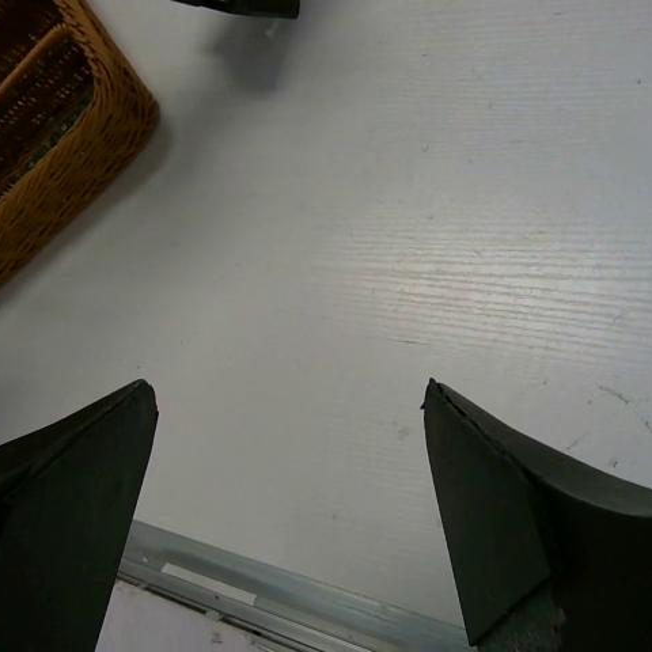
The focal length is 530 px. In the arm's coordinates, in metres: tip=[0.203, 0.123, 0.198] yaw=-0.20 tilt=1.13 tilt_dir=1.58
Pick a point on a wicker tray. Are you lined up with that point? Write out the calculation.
Wicker tray: at (14, 109)
Going straight down, the gripper lands at: (423, 420)
Error right in the picture ~ -0.332 m
Error up in the picture ~ 0.262 m
Picture right, in the arm's axes = (cos(yaw), sin(yaw)) = (cos(-0.20), sin(-0.20)) = (0.980, -0.199)
Picture up, in the arm's axes = (-sin(yaw), cos(yaw)) = (0.199, 0.980)
Move = error right * picture right + error up * picture up = -0.332 * (0.980, -0.199) + 0.262 * (0.199, 0.980) = (-0.273, 0.323) m
New position = tip + move = (0.203, 0.123) + (-0.273, 0.323) = (-0.070, 0.446) m
Length of the move = sqrt((-0.273)**2 + 0.323**2) = 0.423 m
Lined up (within 0.02 m)? 0.423 >= 0.02, so no
